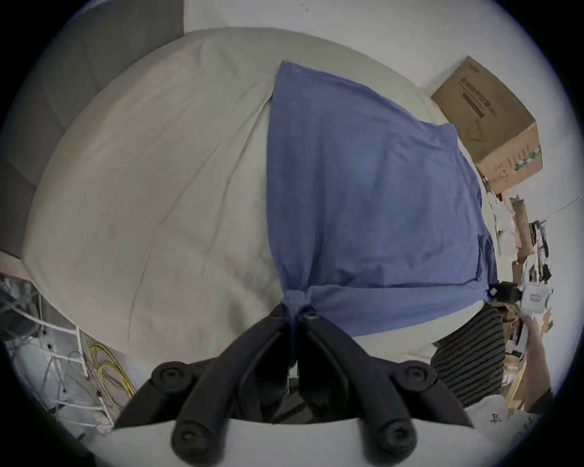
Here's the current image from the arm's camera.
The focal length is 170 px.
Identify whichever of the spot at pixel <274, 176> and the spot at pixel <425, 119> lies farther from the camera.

spot at pixel <425, 119>

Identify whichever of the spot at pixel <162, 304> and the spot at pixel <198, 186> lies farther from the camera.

spot at pixel <198, 186>

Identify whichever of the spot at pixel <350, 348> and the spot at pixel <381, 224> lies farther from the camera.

spot at pixel <381, 224>

